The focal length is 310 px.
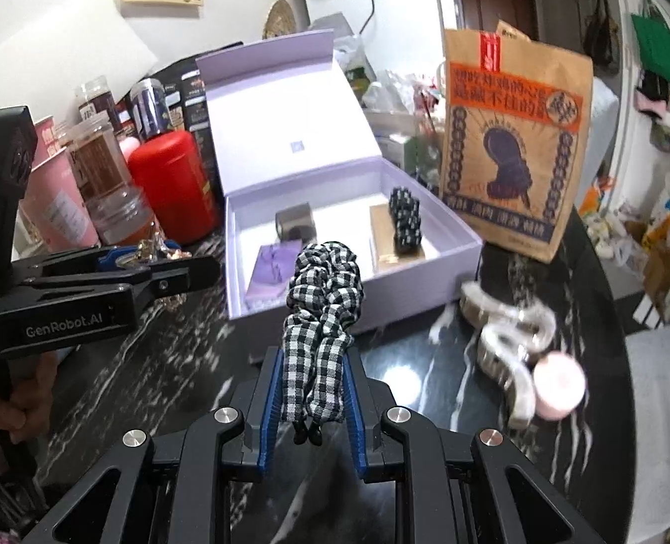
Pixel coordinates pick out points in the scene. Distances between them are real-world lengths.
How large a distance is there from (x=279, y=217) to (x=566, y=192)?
0.325 m

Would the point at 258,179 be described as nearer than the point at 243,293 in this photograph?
No

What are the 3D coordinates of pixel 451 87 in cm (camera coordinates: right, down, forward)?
(11.9, -18.3, 25.1)

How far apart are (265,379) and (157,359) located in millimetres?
238

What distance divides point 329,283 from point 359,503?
0.488ft

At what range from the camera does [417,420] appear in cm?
7.2

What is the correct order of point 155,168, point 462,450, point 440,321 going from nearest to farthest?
point 462,450, point 440,321, point 155,168

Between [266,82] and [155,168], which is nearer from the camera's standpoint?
[155,168]

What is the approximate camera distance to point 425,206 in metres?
0.330

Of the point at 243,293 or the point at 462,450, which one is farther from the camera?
the point at 243,293

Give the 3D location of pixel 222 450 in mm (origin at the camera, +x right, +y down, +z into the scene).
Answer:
(-27, 45, 64)

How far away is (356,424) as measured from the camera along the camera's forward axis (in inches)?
2.85

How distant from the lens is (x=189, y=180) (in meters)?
0.364

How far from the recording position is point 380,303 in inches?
9.90

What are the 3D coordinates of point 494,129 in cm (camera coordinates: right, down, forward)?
(16.2, -14.2, 25.5)

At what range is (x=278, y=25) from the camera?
1.869ft

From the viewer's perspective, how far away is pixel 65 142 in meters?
0.248

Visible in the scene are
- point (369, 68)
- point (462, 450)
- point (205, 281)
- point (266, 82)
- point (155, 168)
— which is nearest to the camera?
point (462, 450)

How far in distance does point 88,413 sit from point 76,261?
0.186m

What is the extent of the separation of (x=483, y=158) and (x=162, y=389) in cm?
39.1

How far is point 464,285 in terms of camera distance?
25.0 centimetres

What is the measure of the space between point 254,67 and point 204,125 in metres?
0.128

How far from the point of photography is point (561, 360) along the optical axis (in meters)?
0.184
